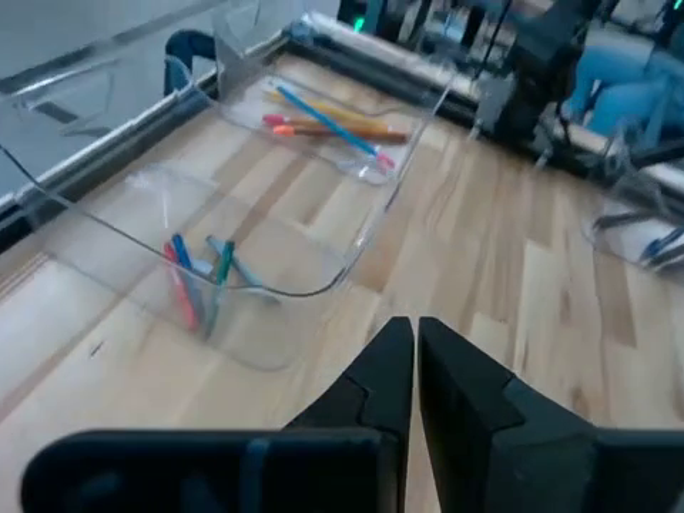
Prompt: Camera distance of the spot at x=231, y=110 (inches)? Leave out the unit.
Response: 22.0

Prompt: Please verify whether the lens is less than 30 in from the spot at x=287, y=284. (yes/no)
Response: yes

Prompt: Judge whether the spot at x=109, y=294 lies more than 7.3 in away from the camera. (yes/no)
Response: yes

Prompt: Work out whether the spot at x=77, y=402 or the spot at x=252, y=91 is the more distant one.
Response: spot at x=252, y=91

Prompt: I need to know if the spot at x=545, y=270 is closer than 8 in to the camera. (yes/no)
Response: no

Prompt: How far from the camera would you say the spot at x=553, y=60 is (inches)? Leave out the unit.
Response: 23.0

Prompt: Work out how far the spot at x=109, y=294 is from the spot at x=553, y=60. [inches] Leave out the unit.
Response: 22.8

